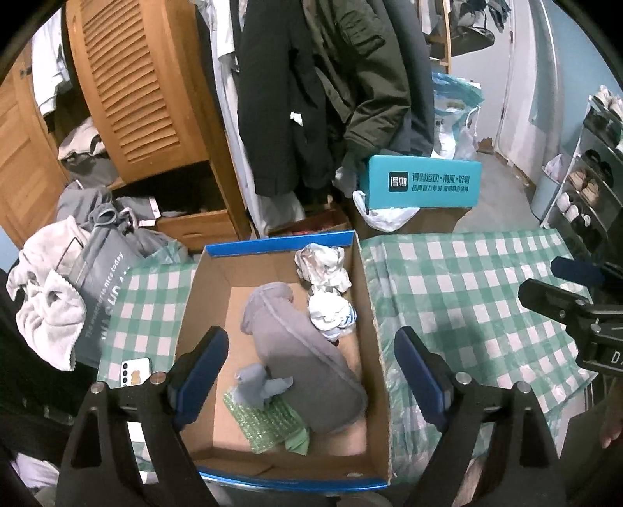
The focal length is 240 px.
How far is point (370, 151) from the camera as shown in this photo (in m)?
0.486

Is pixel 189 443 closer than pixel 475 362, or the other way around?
pixel 189 443

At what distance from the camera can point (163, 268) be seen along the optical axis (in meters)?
0.450

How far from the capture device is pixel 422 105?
42.6 cm

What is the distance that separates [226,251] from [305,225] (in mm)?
532

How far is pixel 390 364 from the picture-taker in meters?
0.296

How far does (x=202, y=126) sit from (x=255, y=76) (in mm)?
239

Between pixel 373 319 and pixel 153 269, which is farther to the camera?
pixel 153 269

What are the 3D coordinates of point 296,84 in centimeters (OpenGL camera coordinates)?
(-3.2, 42.7, -45.7)

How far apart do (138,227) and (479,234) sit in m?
1.127

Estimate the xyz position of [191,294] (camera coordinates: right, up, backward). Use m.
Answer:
(-0.157, -0.042, -0.287)

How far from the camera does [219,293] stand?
1.205ft

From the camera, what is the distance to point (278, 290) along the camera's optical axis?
1.046ft

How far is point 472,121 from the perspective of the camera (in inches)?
16.68

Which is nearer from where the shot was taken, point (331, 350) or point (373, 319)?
point (373, 319)

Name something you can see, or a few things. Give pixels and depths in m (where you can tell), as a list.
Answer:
- small grey cloth (263,386): 0.261 m
- grey bag (97,289)
- white towel (47,300)
- green checked table (460,289): 0.366 m
- grey fleece garment (300,355): 0.264 m
- blue-edged cardboard box (278,243): 0.328 m

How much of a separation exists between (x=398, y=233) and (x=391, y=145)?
245 millimetres

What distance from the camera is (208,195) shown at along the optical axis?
1.016 metres
